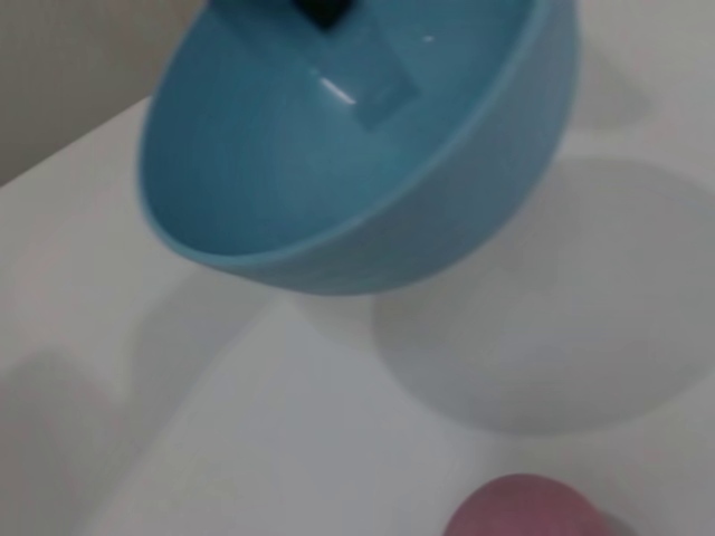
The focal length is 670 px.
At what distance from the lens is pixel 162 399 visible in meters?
0.336

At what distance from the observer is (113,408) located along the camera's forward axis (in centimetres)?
34.2

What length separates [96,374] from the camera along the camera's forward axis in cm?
36.5

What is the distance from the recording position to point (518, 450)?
0.243 metres
